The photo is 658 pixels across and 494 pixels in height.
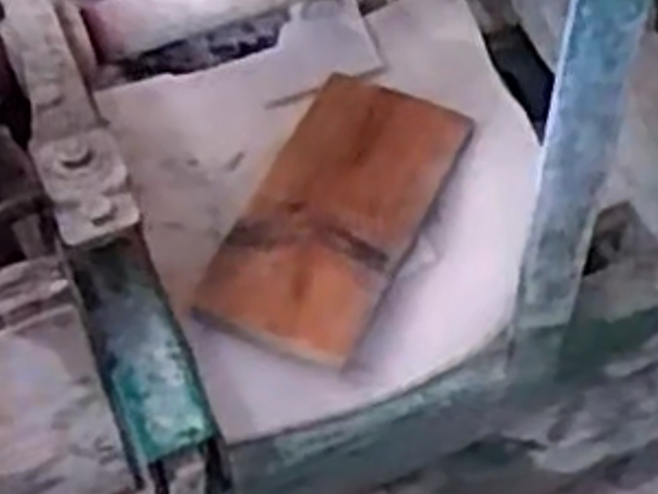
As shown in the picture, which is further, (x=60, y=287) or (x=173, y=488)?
(x=173, y=488)

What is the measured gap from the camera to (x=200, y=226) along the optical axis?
3.518ft

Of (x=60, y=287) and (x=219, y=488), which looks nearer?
(x=60, y=287)

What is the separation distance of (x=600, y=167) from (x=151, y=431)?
1.084 feet

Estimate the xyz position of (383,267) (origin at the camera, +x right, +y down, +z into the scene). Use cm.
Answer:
(4.0, 1.5, 102.4)

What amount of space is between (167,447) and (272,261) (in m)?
0.179

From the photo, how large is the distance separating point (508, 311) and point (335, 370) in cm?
13.0

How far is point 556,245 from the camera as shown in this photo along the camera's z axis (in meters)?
0.905

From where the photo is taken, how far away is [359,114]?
1116 millimetres

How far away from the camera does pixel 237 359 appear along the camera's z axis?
1.017 metres

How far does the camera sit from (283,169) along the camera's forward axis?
1097 mm

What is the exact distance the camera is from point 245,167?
111.0 centimetres

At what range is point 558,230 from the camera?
879 mm

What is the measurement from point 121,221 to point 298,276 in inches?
6.92

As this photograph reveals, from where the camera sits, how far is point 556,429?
1229 millimetres

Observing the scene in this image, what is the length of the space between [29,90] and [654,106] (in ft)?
1.531

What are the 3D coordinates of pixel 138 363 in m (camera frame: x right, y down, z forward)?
(-0.122, 0.075, 0.926)

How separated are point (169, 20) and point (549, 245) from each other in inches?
11.13

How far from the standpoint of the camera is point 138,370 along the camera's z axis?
926mm

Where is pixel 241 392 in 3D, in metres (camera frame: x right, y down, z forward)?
(-0.061, 0.103, 1.012)
